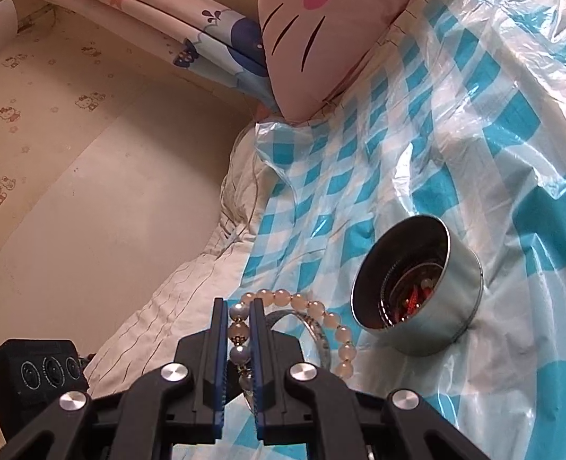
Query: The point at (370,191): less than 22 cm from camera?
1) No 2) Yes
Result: 1) No
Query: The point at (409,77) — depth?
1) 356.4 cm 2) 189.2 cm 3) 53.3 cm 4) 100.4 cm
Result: 3) 53.3 cm
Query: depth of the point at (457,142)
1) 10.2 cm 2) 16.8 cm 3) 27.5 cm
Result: 3) 27.5 cm
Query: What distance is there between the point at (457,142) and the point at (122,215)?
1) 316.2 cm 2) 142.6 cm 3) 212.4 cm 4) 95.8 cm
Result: 4) 95.8 cm
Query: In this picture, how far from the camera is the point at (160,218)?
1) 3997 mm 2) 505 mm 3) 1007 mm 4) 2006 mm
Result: 3) 1007 mm
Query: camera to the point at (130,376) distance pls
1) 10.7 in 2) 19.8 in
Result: 2) 19.8 in
